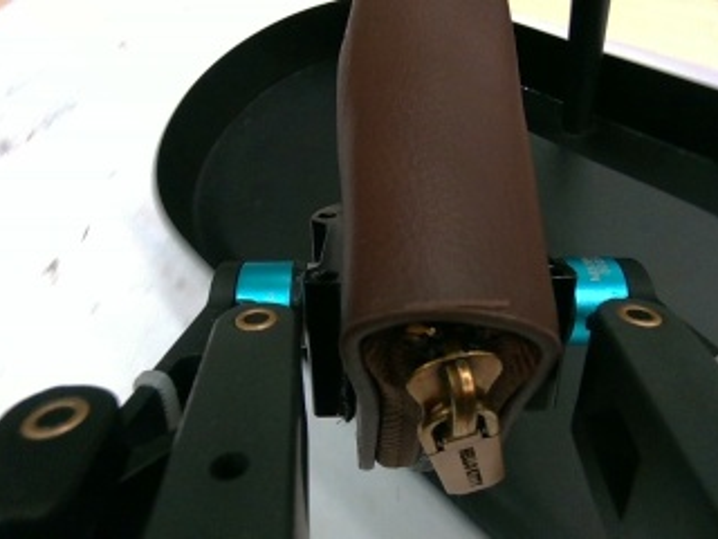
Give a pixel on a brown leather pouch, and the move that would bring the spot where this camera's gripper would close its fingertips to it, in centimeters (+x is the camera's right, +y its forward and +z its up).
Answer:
(434, 180), offset (-0.2, -3.7, 2.2)

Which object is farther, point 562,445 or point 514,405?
point 562,445

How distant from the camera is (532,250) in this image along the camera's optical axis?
2.97 inches

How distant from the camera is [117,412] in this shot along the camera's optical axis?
62 mm

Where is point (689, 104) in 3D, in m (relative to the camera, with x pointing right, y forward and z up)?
(0.112, 0.159, 0.056)

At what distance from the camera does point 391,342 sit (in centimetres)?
7.8

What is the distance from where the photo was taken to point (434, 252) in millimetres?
71

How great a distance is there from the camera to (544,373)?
3.06 inches

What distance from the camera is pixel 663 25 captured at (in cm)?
22.6

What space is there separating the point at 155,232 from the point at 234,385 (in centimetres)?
18.4

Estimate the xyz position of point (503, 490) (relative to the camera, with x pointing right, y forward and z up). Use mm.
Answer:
(42, 138, -64)

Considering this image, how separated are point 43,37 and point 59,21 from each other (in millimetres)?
19

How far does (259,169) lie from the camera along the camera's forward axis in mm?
231

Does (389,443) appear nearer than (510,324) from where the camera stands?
No

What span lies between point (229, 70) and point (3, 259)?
146 millimetres

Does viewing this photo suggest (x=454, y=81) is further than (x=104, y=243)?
No

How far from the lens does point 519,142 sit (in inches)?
3.28

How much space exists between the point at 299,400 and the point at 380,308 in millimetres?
17
